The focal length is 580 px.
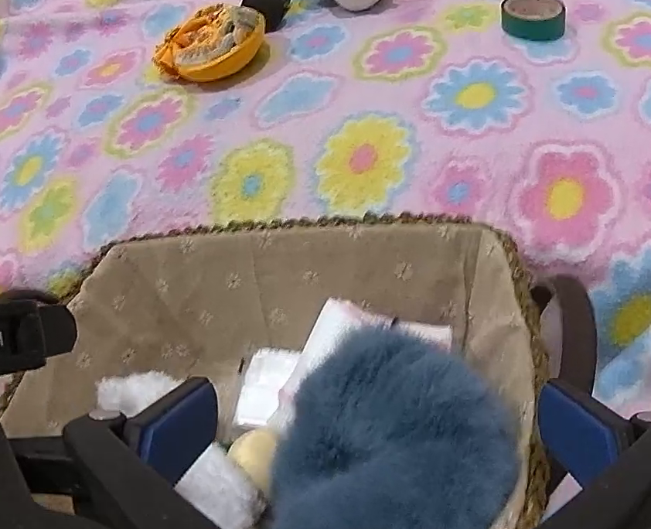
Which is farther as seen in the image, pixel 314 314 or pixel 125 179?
pixel 125 179

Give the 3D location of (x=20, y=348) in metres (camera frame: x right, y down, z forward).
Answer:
(-0.085, 0.023, 0.143)

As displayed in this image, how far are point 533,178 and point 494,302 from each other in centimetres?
7.8

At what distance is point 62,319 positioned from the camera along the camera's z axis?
0.600 feet

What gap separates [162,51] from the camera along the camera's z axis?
417 millimetres

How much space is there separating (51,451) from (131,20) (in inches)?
21.15

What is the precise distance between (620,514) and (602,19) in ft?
1.32

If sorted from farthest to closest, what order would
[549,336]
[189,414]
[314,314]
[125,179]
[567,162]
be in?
[125,179]
[314,314]
[567,162]
[549,336]
[189,414]

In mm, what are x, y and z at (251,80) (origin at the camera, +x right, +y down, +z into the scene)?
(-56, -134, 408)

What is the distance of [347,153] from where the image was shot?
318 millimetres

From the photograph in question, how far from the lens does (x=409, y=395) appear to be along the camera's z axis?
0.20 meters

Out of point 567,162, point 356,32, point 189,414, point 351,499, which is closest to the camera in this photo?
point 189,414

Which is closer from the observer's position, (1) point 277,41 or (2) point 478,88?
(2) point 478,88

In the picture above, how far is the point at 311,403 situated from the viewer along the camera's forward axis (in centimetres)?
22.1

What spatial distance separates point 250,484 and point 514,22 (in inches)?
13.16

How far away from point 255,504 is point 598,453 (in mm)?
169

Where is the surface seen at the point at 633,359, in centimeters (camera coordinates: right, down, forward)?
(14.2, 4.5, 23.9)

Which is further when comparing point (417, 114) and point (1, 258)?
point (1, 258)

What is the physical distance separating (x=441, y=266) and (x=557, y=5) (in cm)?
23.1

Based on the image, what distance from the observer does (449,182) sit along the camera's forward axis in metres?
0.29

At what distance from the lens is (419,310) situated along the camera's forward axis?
0.29 m

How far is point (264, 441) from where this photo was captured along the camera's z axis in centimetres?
26.2

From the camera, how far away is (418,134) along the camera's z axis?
0.31m
